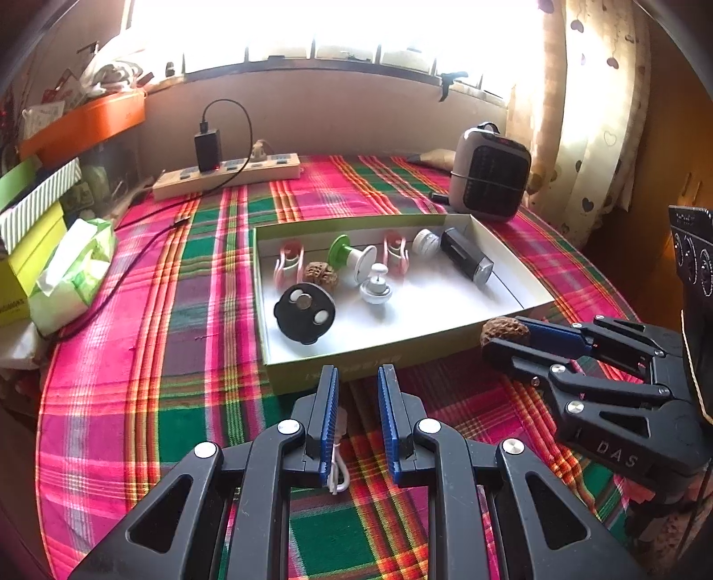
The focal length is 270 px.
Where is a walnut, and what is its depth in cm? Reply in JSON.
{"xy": [508, 329], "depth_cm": 13.8}
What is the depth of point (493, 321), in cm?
14.9
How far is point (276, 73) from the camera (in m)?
0.392
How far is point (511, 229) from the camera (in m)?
0.368
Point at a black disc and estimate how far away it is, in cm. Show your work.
Position in the image: (305, 311)
Edge pixels: (283, 333), (325, 291)
Apparent span = √((325 - 283)² + (333 - 291)²) = 59 px
True span ≈ 4.1 cm
Depth = focal length · true span / apparent span = 270 · 4.1 / 59 = 18.8 cm
